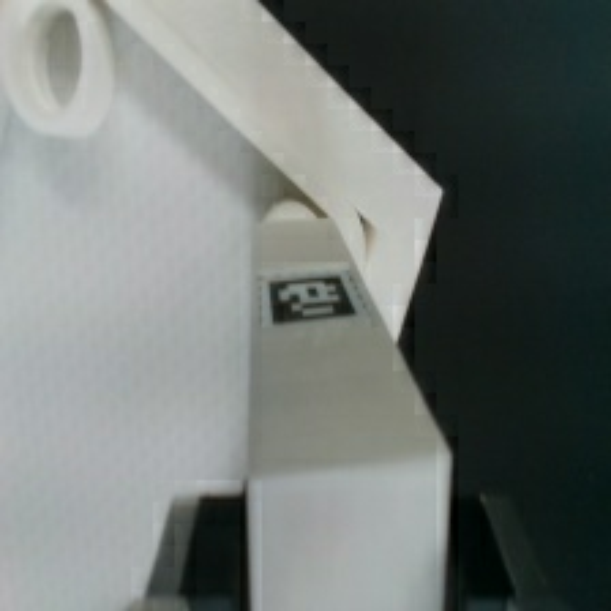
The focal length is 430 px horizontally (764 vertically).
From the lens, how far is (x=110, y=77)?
0.587ft

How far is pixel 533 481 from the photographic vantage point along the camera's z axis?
0.717 feet

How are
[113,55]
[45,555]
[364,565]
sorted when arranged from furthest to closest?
[45,555] → [113,55] → [364,565]

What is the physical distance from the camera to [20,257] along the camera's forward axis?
189mm

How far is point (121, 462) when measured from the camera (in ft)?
0.658

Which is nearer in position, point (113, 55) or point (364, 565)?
point (364, 565)

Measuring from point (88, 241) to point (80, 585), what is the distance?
9.2 centimetres

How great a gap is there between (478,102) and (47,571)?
236mm

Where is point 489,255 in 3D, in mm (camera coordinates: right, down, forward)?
(86, -12, 206)

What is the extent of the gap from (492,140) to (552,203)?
1.37 inches

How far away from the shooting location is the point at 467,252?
8.07 inches

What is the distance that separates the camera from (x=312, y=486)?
6.6 centimetres

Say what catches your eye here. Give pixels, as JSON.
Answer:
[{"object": "leg", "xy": [334, 410]}]

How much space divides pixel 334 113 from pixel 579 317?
0.139 meters

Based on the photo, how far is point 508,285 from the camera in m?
0.208

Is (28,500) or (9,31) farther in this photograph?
(28,500)

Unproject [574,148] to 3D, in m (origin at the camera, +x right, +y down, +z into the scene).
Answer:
(0.125, -0.040, 0.204)

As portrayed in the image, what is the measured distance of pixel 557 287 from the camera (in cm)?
21.0
